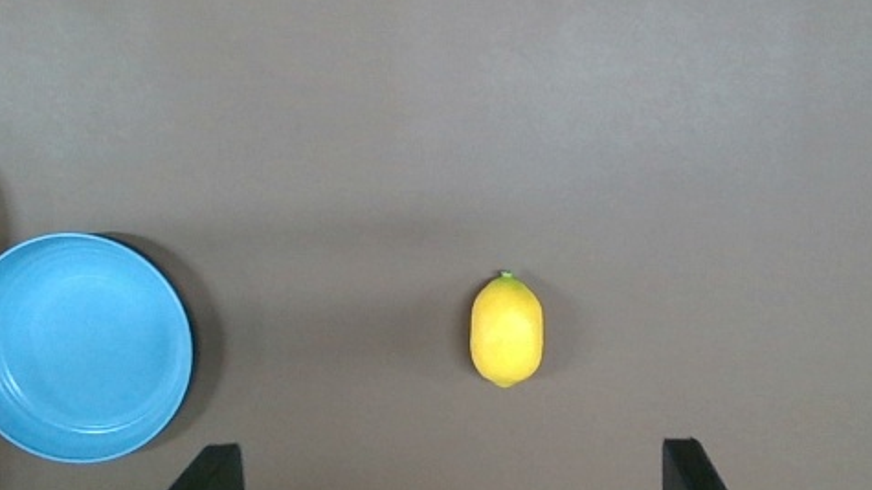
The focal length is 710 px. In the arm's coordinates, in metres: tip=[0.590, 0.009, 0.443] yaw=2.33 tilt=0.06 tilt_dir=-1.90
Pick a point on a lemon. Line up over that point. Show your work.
Lemon: pixel (507, 309)
Where the gripper would land: (498, 227)
Offset right in the image ≈ 0.008 m
Offset up in the image ≈ -0.059 m
Image right, in the arm's axes = (cos(yaw), sin(yaw)) = (cos(2.33), sin(2.33)) = (-0.688, 0.725)
Image up, in the arm's axes = (-sin(yaw), cos(yaw)) = (-0.725, -0.688)
Move = offset right × image right + offset up × image up = 0.008 × (-0.688, 0.725) + (-0.059) × (-0.725, -0.688) = (0.037, 0.046) m
Target = tip + move = (0.590, 0.009) + (0.037, 0.046) = (0.627, 0.055) m
Distance to move = √(0.037² + 0.046²) = 0.059 m
Lined up before the move (within 0.02 m)? 0.059 ≥ 0.02, so no
